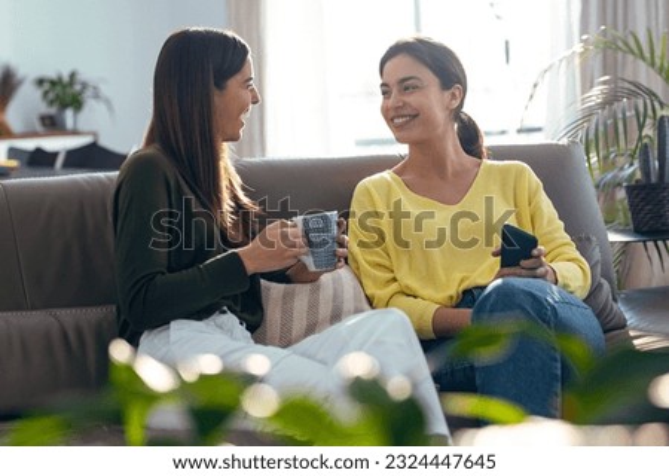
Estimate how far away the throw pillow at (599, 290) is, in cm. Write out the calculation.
Endpoints: (577, 236), (613, 331)
Real size: about 21.4 cm
Size in the image = sqrt((613 - 577)^2 + (331 - 236)^2) = 102 px
Focal length: about 2350 px
Depth = focal length * real size / size in the image = 2350 * 21.4 / 102 = 493.0 cm
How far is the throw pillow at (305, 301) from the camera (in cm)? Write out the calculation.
Endpoints: (259, 328), (370, 308)
Real size: about 21.4 cm
Size in the image = sqrt((370 - 259)^2 + (328 - 308)^2) = 113 px
Depth = focal length * real size / size in the image = 2350 * 21.4 / 113 = 445.0 cm
